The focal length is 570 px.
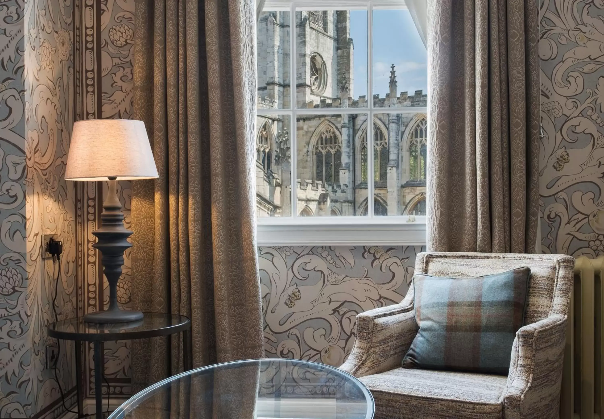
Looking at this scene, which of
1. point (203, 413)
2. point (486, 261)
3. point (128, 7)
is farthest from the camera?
point (128, 7)

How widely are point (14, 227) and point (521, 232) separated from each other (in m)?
2.10

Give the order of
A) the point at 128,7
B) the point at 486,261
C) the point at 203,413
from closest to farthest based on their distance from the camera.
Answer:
the point at 203,413, the point at 486,261, the point at 128,7

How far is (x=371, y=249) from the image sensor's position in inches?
108

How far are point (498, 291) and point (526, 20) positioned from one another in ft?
4.01

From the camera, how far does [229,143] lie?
263cm

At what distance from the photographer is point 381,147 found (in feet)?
9.43

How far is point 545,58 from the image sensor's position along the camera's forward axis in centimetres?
261

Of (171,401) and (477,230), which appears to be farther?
(477,230)

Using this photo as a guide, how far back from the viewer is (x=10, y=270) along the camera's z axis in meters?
2.28

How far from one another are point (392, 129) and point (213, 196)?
0.97 metres

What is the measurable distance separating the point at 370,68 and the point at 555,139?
0.94 metres

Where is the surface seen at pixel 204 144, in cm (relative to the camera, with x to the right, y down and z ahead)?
(-45, -30, 264)

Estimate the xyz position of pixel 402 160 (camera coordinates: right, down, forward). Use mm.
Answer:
(507, -249, 2869)

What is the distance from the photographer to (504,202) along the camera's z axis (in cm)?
246

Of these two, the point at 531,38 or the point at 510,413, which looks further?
the point at 531,38

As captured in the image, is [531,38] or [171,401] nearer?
[171,401]

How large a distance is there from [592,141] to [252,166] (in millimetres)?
1562

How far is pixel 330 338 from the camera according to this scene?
2762 millimetres

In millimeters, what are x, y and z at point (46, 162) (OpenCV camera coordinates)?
(-1101, -204, 2457)

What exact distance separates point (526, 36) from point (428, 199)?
0.83 m

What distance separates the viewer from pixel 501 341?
2023mm

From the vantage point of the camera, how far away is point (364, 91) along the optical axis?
114 inches
